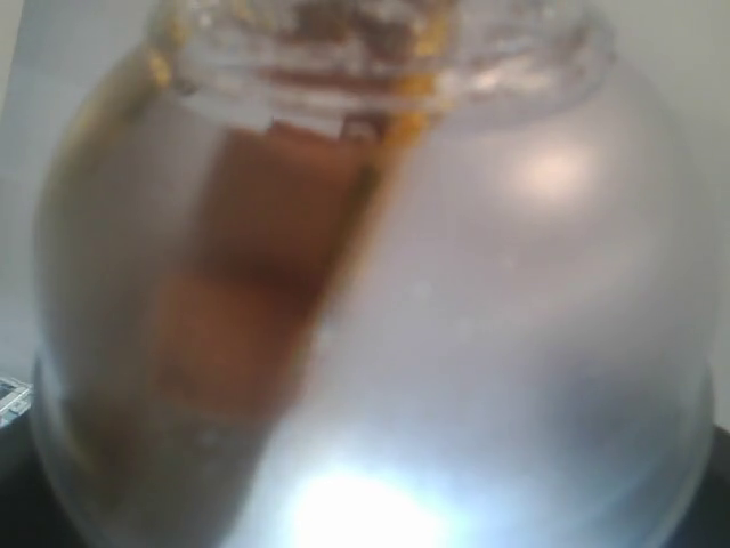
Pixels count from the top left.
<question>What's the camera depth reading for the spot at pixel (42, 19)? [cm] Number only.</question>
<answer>26</answer>
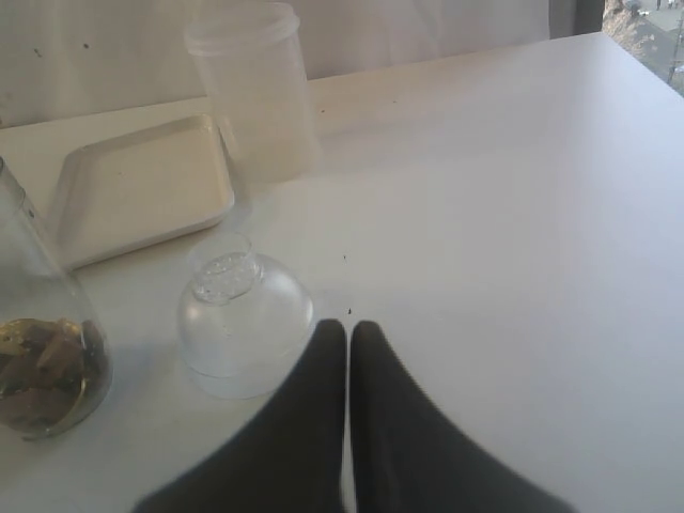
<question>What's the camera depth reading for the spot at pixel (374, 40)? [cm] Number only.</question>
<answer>69</answer>
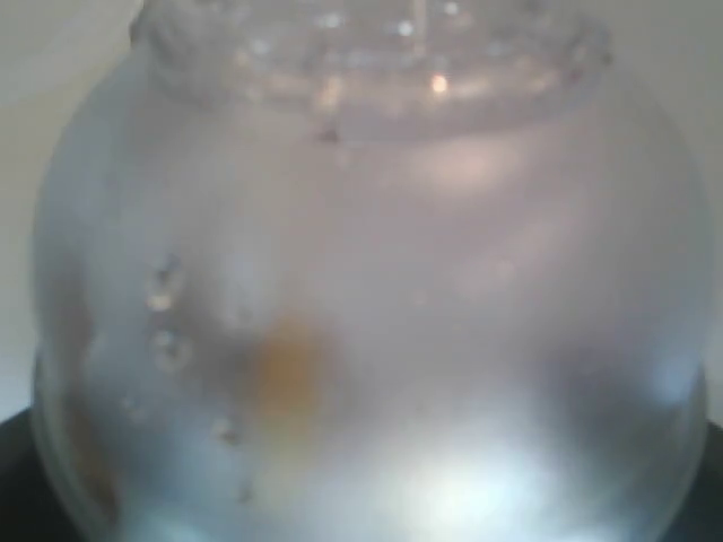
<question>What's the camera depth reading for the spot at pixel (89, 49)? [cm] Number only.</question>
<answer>27</answer>
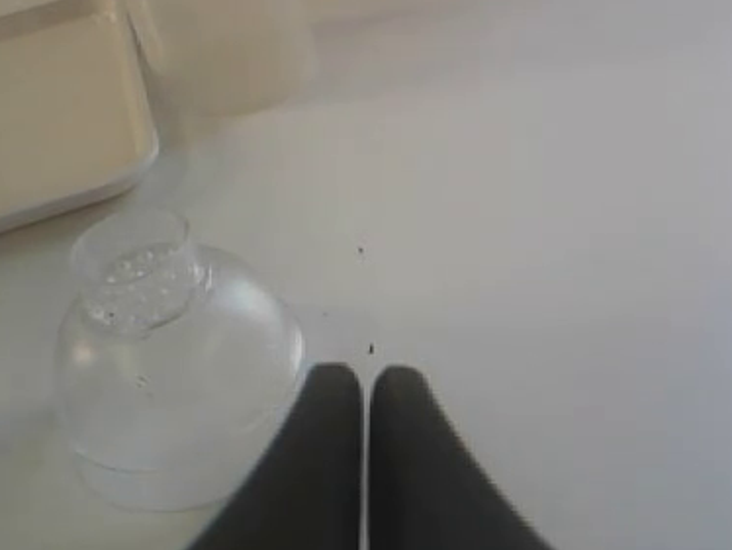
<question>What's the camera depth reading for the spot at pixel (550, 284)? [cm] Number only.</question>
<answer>37</answer>
